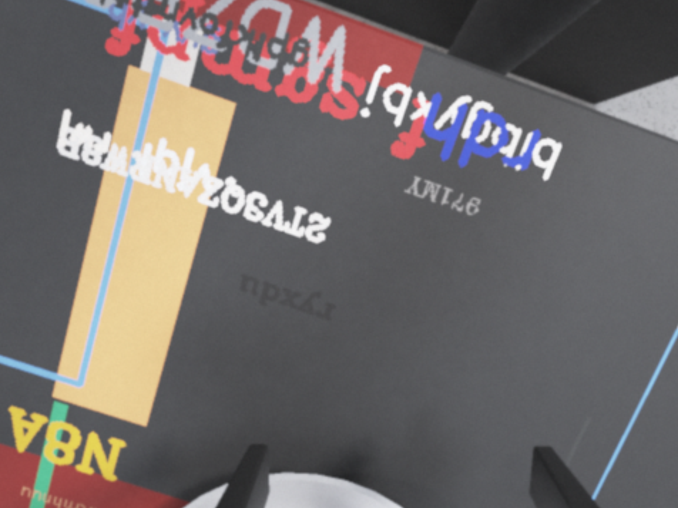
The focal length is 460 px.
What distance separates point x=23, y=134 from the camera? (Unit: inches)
Roughly 8 inches from the viewpoint.
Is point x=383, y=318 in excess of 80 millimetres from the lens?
Yes
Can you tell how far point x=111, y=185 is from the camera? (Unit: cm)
It's 19 centimetres away.
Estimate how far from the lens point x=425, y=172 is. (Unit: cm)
Point x=425, y=172 sits about 18 centimetres away.
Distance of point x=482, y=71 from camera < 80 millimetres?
No
